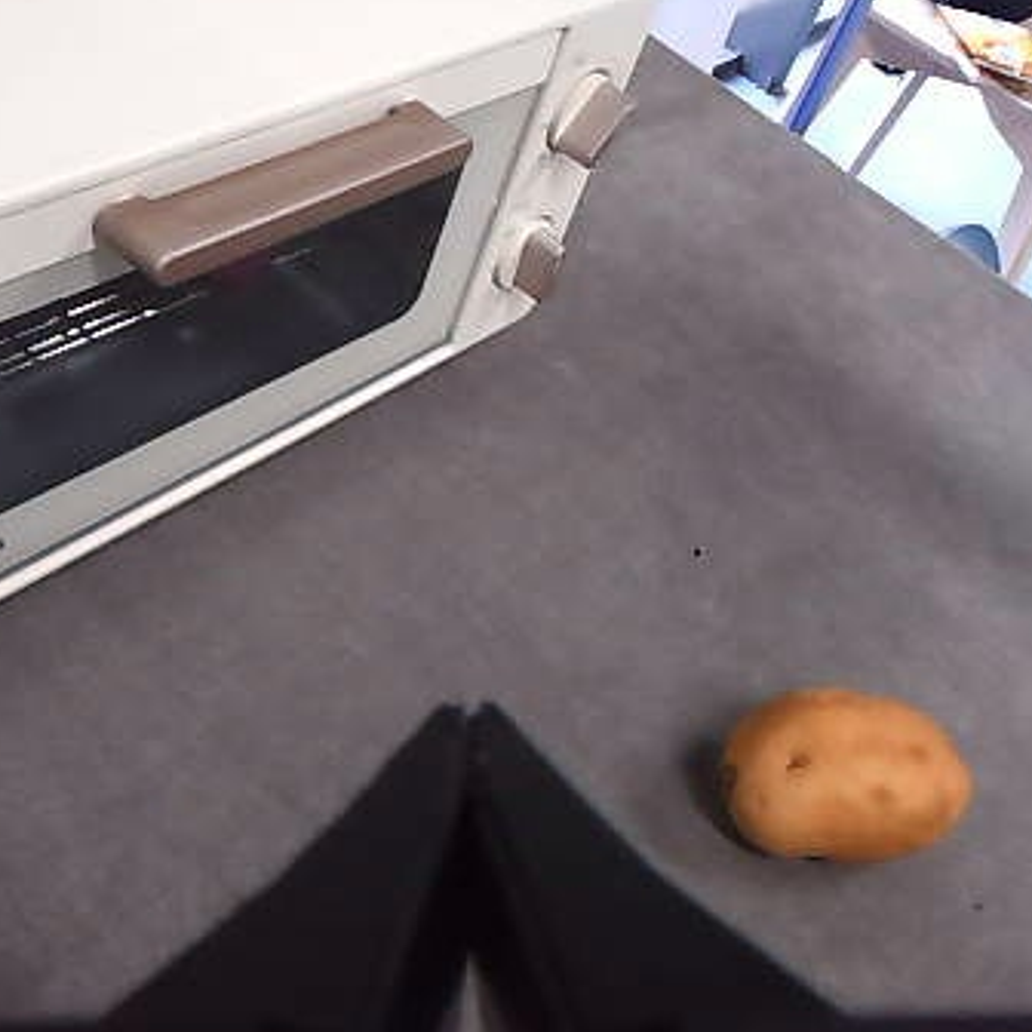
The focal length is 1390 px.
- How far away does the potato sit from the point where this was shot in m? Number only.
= 0.503
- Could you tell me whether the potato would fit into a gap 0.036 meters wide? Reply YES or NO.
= NO
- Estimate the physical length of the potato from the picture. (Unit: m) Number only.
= 0.091
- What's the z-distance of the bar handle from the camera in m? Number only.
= 0.388
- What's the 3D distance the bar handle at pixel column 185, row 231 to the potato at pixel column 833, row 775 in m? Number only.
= 0.298
